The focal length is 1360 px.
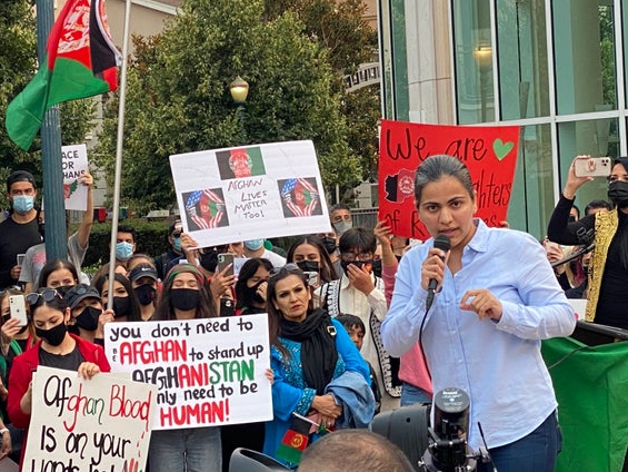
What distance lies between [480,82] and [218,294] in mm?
10063

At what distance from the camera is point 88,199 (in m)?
11.3

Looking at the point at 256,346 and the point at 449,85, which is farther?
the point at 449,85

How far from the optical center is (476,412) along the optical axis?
16.5ft

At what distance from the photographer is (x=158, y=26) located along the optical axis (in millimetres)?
59521

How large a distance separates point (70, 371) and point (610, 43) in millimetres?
10887

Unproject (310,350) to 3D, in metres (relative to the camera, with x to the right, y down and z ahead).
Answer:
(-0.02, 0.62, 7.37)

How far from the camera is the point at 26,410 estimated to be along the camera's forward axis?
7.25m

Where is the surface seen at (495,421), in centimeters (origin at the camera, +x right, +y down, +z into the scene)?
(66, 68, 500)

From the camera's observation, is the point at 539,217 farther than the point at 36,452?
Yes

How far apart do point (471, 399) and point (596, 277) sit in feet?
9.85

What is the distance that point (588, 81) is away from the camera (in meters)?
16.8

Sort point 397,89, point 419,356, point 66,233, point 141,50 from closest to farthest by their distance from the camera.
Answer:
point 419,356
point 66,233
point 397,89
point 141,50

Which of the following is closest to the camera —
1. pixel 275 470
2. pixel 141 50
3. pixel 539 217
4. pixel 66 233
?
pixel 275 470

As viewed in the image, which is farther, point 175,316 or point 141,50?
point 141,50

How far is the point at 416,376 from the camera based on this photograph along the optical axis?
675 cm

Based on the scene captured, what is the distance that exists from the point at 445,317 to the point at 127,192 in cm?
3795

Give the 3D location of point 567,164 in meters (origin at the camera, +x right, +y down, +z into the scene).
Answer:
(3.12, -0.88, 16.78)

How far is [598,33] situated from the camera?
1665cm

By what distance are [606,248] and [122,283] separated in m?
3.09

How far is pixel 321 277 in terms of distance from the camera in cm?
971

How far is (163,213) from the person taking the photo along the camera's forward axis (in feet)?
184

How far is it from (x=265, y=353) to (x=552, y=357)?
68.5 inches
